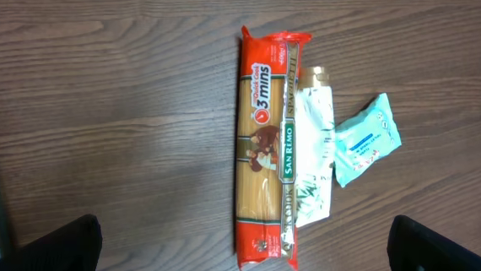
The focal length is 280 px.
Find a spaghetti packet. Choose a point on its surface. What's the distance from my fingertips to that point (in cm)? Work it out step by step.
Where the fingertips would meet: at (237, 230), depth ≈ 9.5 cm
Spaghetti packet: at (266, 230), depth ≈ 33.8 cm
Forward = object depth − fingertip depth = 33.8 − 9.5 = 24.3 cm
Right of the fingertips ≈ 3.3 cm
Down from the fingertips ≈ 8.6 cm
Straight-line distance = √(forward² + right² + down²) = √(24.3² + 3.3² + 8.6²) = 26.0 cm
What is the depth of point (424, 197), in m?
0.45
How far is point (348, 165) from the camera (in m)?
0.39
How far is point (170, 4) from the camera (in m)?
0.35
